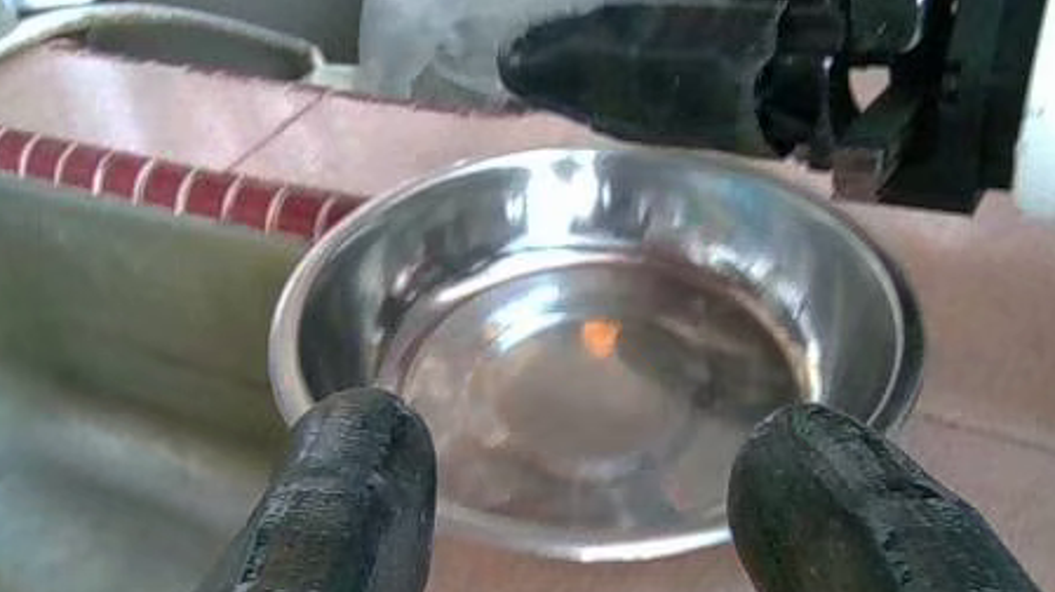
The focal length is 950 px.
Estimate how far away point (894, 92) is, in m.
0.175
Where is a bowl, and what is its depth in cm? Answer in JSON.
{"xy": [590, 318], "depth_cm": 25.1}
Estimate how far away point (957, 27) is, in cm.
16.5
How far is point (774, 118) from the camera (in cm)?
18.0
